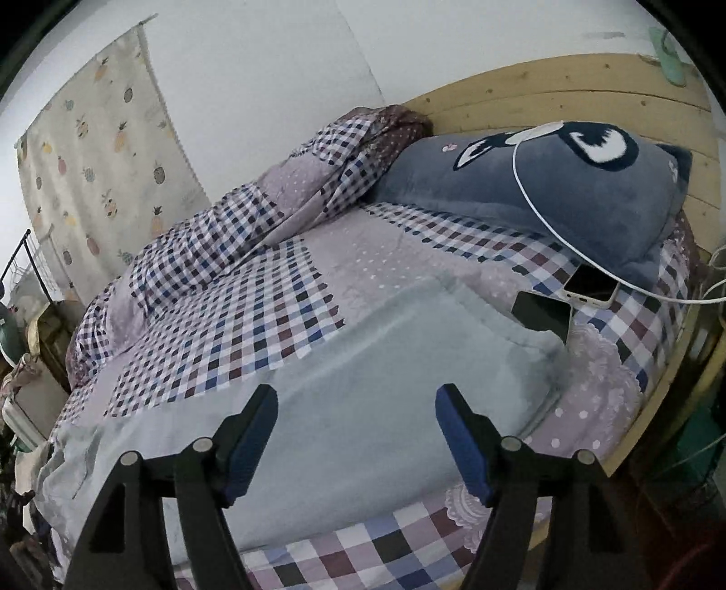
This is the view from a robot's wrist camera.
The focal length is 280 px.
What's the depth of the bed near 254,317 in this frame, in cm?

~53.9 cm

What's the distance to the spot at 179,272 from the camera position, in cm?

~81.6 cm

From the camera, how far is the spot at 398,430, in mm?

~224 mm

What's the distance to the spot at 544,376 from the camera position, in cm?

~17.9 cm

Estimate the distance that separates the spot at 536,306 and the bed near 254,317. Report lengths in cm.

~49.1 cm

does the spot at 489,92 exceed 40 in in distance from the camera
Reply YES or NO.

NO

